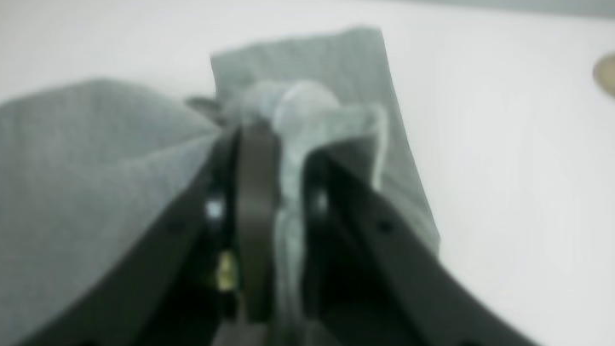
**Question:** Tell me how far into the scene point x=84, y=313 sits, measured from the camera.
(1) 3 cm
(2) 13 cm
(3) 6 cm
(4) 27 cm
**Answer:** 3

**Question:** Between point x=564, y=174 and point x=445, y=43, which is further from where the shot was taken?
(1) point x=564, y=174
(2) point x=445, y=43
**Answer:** 2

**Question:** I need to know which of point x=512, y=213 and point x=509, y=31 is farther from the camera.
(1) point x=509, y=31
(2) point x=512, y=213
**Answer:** 1

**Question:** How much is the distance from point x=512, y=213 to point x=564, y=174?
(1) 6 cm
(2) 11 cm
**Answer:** 1

